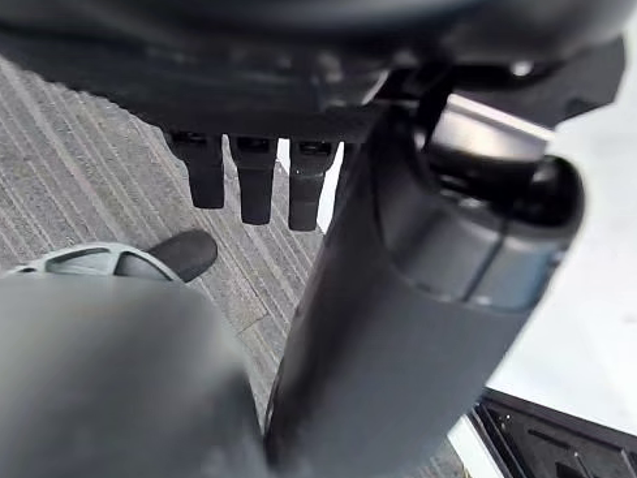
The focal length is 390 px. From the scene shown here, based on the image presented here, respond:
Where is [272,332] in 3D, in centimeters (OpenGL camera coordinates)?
(-7.0, -14.1, -59.9)

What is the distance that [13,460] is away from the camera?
0.070 metres

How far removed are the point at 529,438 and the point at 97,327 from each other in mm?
550

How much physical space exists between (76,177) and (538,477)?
29.08 inches

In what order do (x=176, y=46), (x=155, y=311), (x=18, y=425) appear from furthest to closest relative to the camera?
1. (x=155, y=311)
2. (x=18, y=425)
3. (x=176, y=46)

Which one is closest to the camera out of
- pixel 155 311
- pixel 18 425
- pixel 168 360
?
pixel 18 425

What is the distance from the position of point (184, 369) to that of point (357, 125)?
76mm

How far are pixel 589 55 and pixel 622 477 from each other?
0.478 meters

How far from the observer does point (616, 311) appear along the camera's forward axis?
282 millimetres

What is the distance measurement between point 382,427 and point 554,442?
506 millimetres

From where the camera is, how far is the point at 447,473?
25.87 inches

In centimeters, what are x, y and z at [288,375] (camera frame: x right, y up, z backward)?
(-0.6, -2.7, -7.9)

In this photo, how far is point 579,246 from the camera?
27.4cm

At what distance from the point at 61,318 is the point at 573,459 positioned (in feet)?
1.721

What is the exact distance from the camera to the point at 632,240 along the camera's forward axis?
0.784 feet

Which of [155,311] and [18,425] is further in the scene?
[155,311]

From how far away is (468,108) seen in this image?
0.049m

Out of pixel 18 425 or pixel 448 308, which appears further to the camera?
pixel 18 425

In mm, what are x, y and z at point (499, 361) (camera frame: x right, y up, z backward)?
(24, -16, -55)

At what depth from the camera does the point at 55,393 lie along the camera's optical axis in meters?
0.087

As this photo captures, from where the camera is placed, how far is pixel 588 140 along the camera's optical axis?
0.730 ft

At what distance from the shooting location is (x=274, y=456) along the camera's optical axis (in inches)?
3.31

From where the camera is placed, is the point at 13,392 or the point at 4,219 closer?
the point at 13,392
